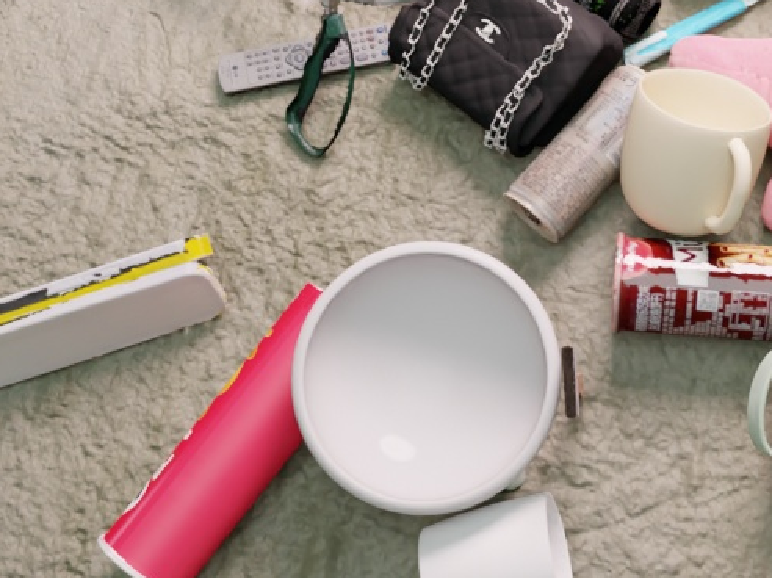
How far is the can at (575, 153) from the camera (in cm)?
105.5
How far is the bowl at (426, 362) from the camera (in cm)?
96.1
